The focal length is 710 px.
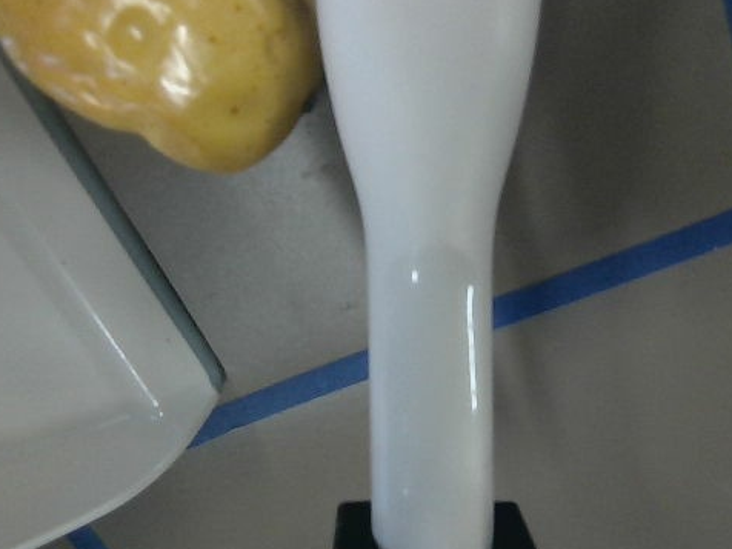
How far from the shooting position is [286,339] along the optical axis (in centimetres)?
20.9

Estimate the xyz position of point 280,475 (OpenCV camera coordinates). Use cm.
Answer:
(-2.8, 6.5, 23.1)

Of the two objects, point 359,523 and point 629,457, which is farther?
point 629,457

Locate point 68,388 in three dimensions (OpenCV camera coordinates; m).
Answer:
(-0.091, 0.035, 0.218)

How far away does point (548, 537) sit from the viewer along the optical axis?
0.782 ft

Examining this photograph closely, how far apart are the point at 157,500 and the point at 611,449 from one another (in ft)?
0.487

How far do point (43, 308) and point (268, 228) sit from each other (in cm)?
7.1

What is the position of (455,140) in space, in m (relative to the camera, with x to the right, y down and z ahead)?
(0.017, -0.025, 0.133)

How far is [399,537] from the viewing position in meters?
0.138

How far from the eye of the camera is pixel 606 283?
0.198 meters

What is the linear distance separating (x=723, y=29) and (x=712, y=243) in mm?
55

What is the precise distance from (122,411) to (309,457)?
6.0 centimetres

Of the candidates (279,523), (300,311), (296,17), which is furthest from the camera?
(279,523)

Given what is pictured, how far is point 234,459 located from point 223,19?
5.78 inches

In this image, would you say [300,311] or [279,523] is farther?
[279,523]

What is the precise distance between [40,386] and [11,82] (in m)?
0.091

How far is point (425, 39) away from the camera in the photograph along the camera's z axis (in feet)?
0.421

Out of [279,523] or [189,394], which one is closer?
[189,394]

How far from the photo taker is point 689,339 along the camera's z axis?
0.672 ft

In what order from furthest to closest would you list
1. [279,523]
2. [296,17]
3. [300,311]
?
[279,523]
[300,311]
[296,17]

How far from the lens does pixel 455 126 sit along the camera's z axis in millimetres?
133

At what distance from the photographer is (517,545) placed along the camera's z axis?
135 mm

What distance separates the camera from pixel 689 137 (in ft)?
0.594
